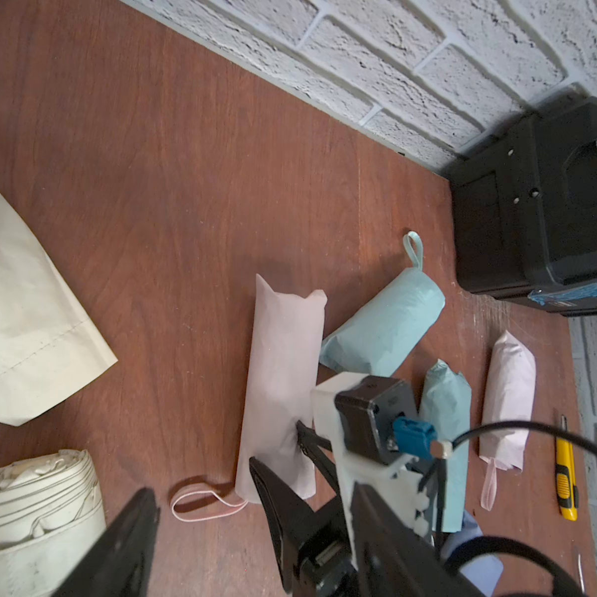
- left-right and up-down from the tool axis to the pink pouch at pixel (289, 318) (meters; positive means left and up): -0.027, -0.047
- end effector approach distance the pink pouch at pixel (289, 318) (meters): 0.186
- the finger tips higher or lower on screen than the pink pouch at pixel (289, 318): lower
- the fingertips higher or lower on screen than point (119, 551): higher
